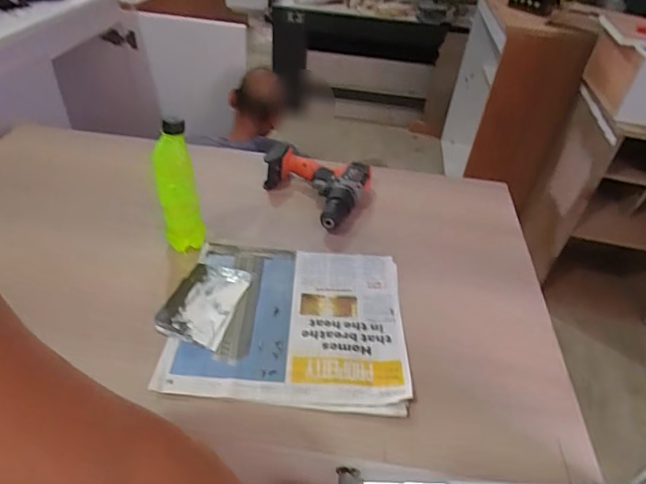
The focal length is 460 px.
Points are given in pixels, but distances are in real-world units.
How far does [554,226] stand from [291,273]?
1146 mm

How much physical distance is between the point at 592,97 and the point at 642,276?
682 mm

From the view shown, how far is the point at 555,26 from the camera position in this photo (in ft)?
4.884

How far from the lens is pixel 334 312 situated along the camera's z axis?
0.653 m

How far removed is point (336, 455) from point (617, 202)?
142.0 cm

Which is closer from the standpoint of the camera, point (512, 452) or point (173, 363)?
point (512, 452)

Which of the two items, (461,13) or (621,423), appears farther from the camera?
(461,13)

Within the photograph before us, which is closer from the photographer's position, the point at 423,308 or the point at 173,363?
the point at 173,363

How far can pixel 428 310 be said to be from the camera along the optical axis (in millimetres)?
686

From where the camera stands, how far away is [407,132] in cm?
261.5

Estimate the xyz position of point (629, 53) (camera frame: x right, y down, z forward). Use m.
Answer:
(0.908, -0.558, 1.380)

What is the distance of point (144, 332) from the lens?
0.612 meters

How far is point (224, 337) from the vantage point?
23.94 inches

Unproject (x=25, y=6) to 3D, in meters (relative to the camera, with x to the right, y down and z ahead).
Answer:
(-0.774, -0.613, 1.177)

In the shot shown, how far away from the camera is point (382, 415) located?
0.541 meters

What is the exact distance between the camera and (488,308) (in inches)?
27.19

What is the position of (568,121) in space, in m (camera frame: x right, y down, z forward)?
(0.913, -0.448, 1.731)

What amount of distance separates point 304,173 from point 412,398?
1.553 feet

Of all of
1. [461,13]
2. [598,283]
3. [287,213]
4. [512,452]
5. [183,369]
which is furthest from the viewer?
[461,13]

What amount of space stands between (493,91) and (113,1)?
1407 mm

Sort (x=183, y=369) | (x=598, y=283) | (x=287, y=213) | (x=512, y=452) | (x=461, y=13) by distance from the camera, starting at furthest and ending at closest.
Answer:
(x=461, y=13)
(x=598, y=283)
(x=287, y=213)
(x=183, y=369)
(x=512, y=452)

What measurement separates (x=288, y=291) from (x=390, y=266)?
170mm

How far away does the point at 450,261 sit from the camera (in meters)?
0.776
